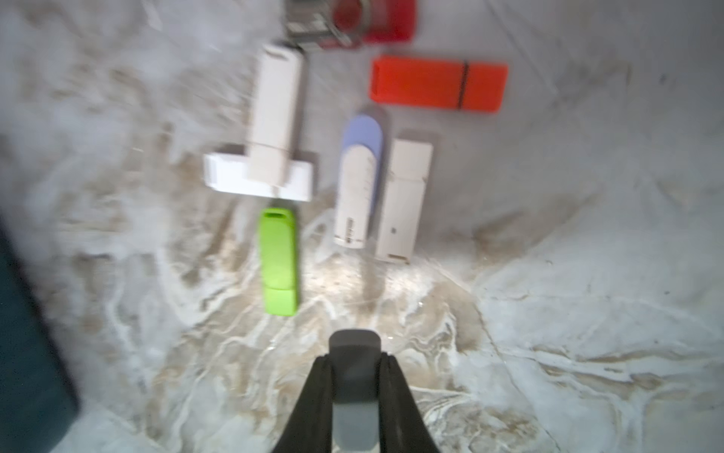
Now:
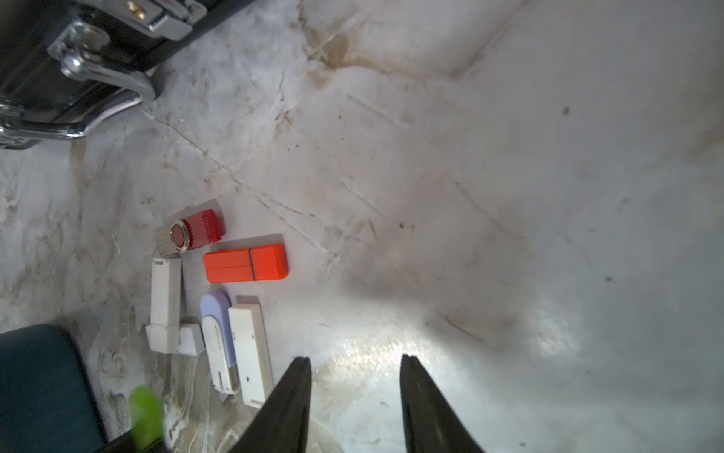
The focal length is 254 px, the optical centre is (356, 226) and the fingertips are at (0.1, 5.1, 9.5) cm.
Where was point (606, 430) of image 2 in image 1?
out of view
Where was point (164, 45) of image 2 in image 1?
out of view
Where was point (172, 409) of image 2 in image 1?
[218, 273]
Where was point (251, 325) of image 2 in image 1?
[426, 165]
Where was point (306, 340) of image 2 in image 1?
[481, 195]
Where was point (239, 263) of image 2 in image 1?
[442, 80]
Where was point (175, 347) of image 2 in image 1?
[279, 184]
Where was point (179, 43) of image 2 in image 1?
out of view
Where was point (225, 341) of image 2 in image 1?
[373, 182]
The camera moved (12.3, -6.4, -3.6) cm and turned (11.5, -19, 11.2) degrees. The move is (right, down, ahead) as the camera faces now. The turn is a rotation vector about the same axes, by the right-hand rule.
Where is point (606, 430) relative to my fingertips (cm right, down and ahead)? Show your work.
In image 1: out of view, so can't triangulate
Depth: about 8.8 cm
Right of the camera: about 8.7 cm
Down from the camera: about 6.6 cm
Offset = (right, down, depth) - fingertips = (8.7, 6.6, 8.8) - (0.1, 5.1, 9.5) = (8.6, 1.5, -0.7) cm
Would the fingertips close on that exact spot? no
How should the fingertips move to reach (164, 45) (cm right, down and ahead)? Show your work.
In image 1: out of view, so can't triangulate
Depth: about 13.0 cm
Right of the camera: about -9.8 cm
Down from the camera: about -8.6 cm
Offset = (right, down, depth) - fingertips = (-9.8, -8.6, 13.0) - (0.1, 5.1, 9.5) = (-9.9, -13.7, 3.5) cm
Would the fingertips close on that exact spot? no
